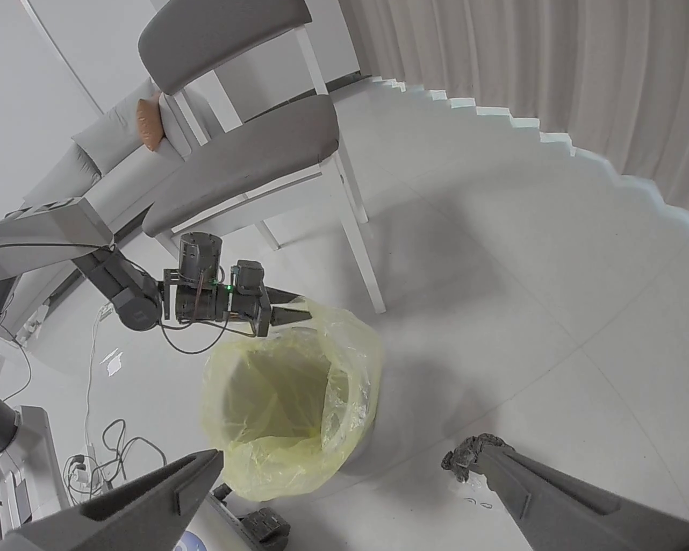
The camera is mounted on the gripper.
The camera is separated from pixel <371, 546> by 36.5 cm.
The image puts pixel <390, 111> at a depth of 157.9 cm.
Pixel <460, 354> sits 55.3 cm from the camera.
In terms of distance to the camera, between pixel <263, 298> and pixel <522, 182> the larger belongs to pixel <522, 182>.
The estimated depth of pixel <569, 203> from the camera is 71.8 cm.
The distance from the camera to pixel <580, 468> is 33.1 cm.
